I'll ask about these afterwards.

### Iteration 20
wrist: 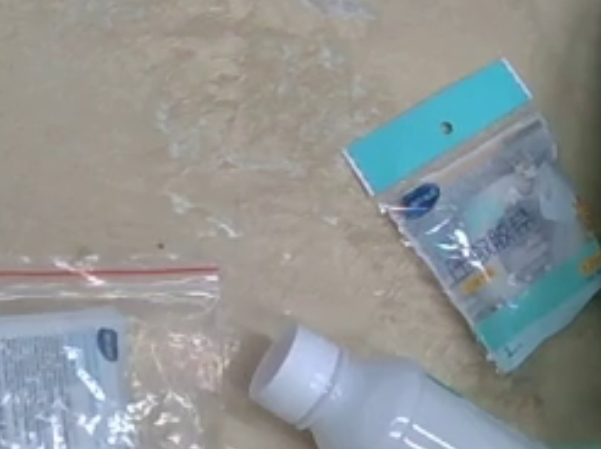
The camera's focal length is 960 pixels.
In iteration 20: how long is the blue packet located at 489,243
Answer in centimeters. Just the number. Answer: 9.5

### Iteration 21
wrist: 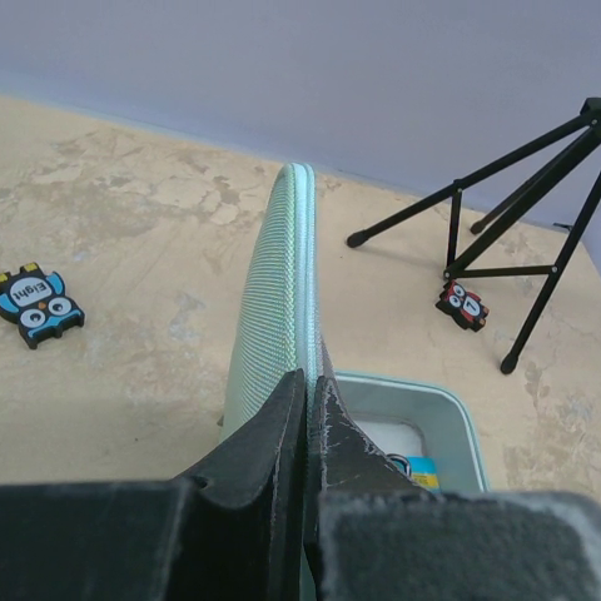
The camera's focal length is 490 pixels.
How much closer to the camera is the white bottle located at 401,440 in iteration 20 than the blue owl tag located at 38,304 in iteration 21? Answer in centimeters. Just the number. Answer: 11.9
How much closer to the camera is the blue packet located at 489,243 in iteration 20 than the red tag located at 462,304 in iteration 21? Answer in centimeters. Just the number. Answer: 31.1
